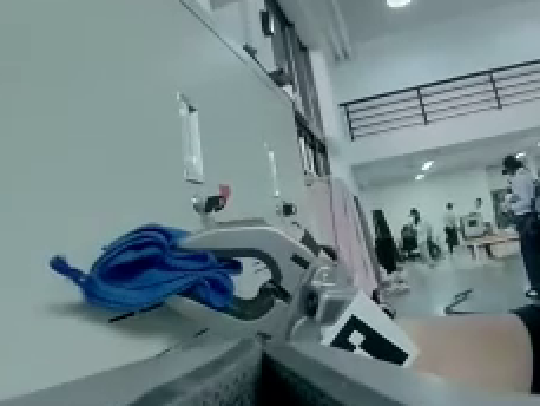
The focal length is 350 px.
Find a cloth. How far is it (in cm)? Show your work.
Pixel: (133, 270)
Edge pixels: (144, 227), (148, 310)
Span in the image = sqrt((148 - 144)^2 + (310 - 227)^2) = 83 px
True span ≈ 6.0 cm
Depth = focal length * true span / span in the image = 350 * 6.0 / 83 = 25.3 cm
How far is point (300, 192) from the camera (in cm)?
85.9
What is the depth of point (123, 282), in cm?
23.7
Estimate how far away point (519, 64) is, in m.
5.248
